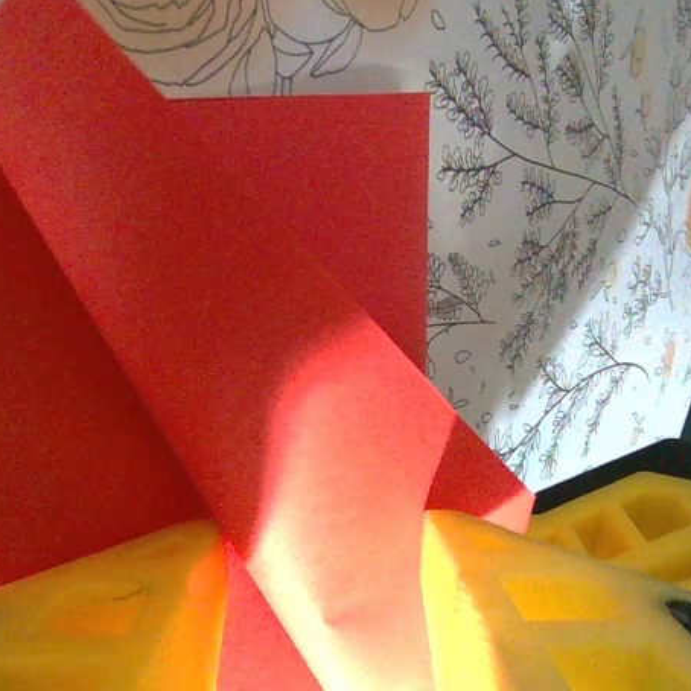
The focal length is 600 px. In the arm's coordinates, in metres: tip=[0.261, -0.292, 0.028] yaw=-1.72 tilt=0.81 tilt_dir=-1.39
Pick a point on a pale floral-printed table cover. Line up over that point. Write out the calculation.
Pale floral-printed table cover: at (614, 98)
Going straight down, the gripper lands at: (324, 543)
Error right in the picture ≈ 0.130 m
Error up in the picture ≈ 0.080 m
Picture right, in the arm's axes = (cos(yaw), sin(yaw)) = (cos(-1.72), sin(-1.72)) = (-0.149, -0.989)
Picture up, in the arm's axes = (-sin(yaw), cos(yaw)) = (0.989, -0.149)
Move = error right × picture right + error up × picture up = 0.130 × (-0.149, -0.989) + 0.080 × (0.989, -0.149) = (0.060, -0.140) m
Goal = tip + move = (0.261, -0.292) + (0.060, -0.140) = (0.321, -0.432) m
Distance to move = √(0.060² + (-0.140)²) = 0.152 m
Lined up to begin with (within 0.02 m)? 0.152 ≥ 0.02, so no
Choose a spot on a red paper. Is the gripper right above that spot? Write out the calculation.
Red paper: at (312, 436)
Going straight down, the gripper lands at: (324, 543)
Error right in the picture ≈ -0.006 m
Error up in the picture ≈ 0.021 m
Picture right, in the arm's axes = (cos(yaw), sin(yaw)) = (cos(-1.72), sin(-1.72)) = (-0.149, -0.989)
Picture up, in the arm's axes = (-sin(yaw), cos(yaw)) = (0.989, -0.149)
Move = error right × picture right + error up × picture up = -0.006 × (-0.149, -0.989) + 0.021 × (0.989, -0.149) = (0.022, 0.003) m
Goal = tip + move = (0.261, -0.292) + (0.022, 0.003) = (0.283, -0.289) m
Distance to move = √(0.022² + 0.003²) = 0.022 m
Lined up (within 0.02 m)? 0.022 ≥ 0.02, so no
